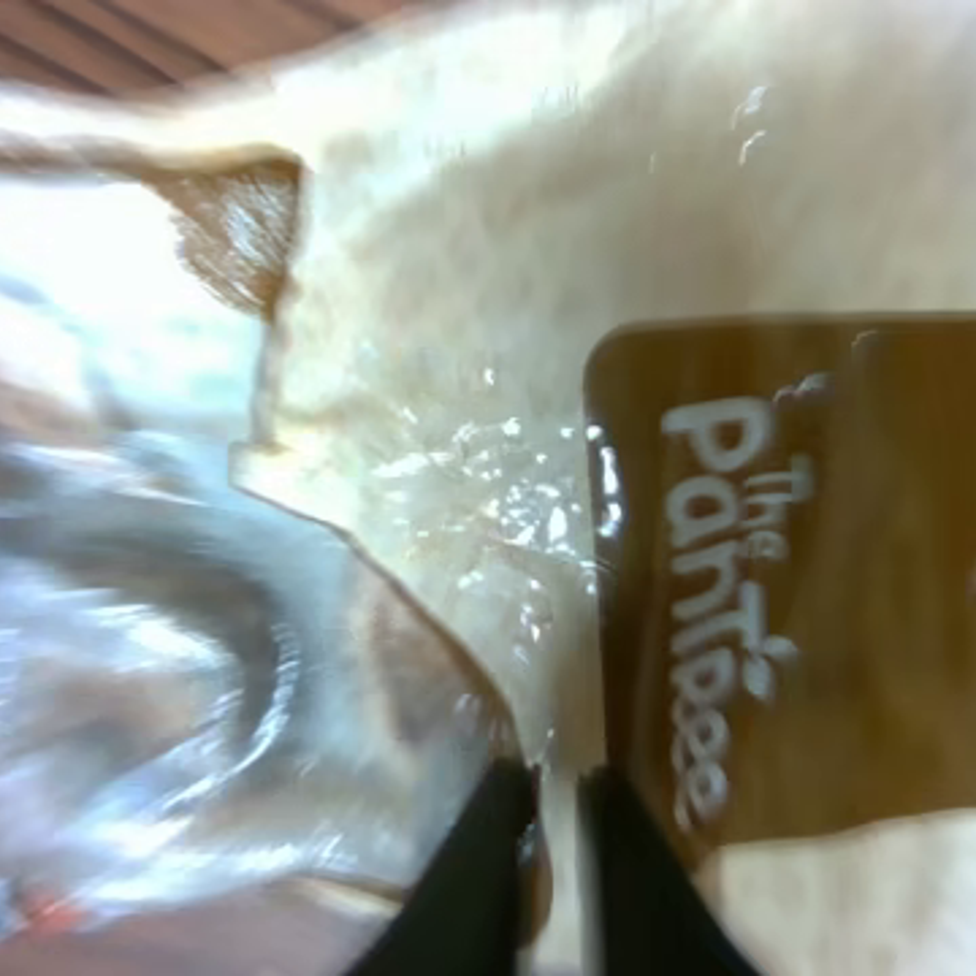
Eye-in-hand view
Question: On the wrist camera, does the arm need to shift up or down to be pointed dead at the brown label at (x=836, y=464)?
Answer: Up.

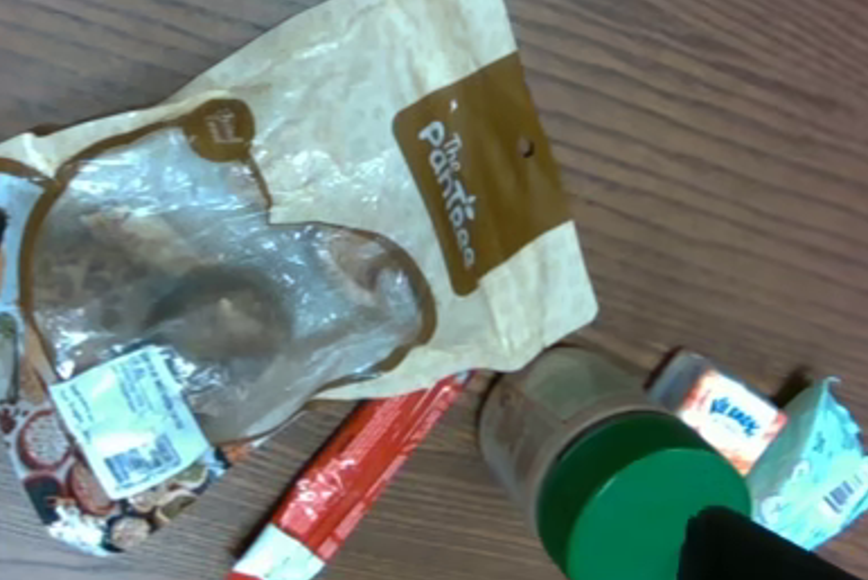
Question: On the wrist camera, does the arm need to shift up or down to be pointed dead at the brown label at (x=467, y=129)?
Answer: Up.

